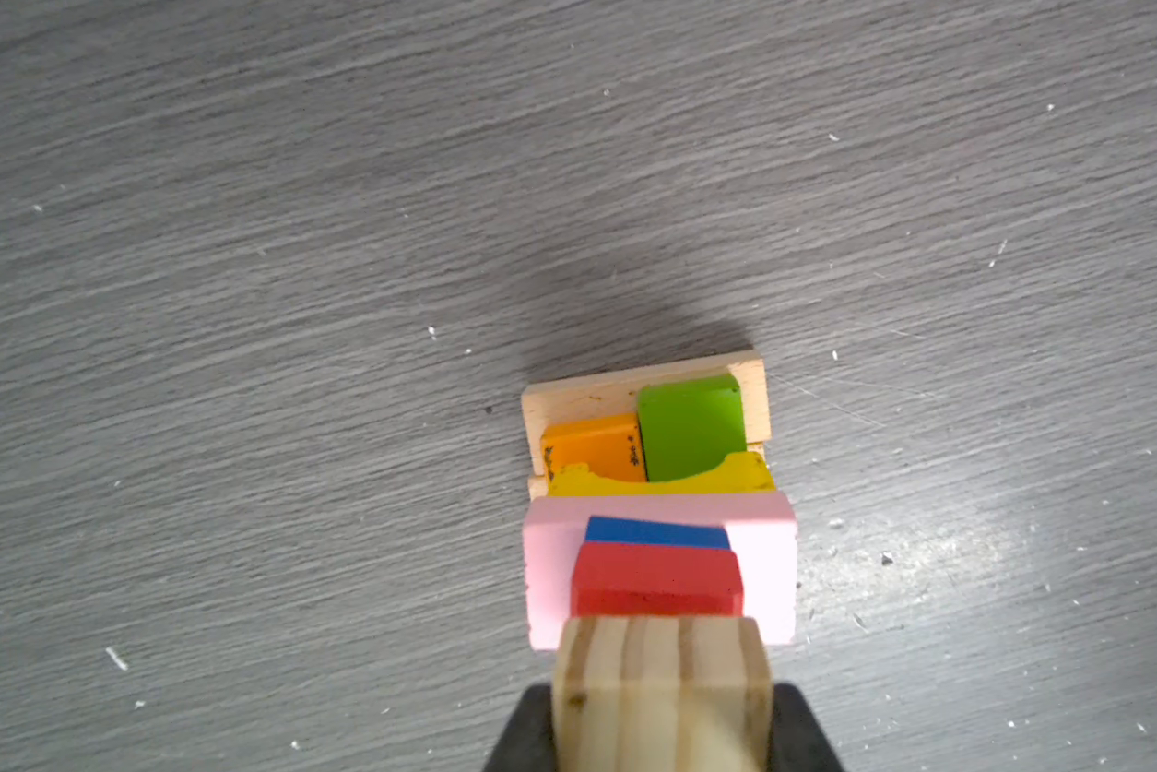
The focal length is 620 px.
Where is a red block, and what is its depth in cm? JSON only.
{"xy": [653, 575], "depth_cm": 11.3}
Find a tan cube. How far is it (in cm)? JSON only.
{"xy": [661, 754], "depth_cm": 8.0}
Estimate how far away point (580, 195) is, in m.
0.190
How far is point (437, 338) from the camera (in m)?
0.198
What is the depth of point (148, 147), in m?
0.185
